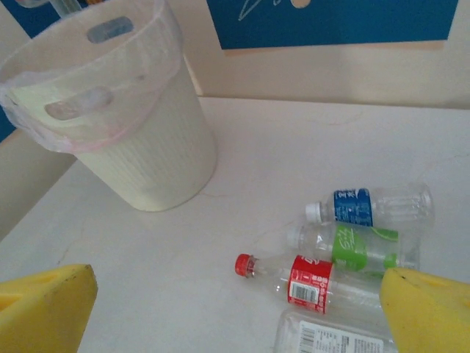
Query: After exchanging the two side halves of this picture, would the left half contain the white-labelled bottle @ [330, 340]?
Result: Yes
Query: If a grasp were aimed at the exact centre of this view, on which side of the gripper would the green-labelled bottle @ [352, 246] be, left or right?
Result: Right
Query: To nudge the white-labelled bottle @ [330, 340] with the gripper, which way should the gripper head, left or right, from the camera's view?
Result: Right
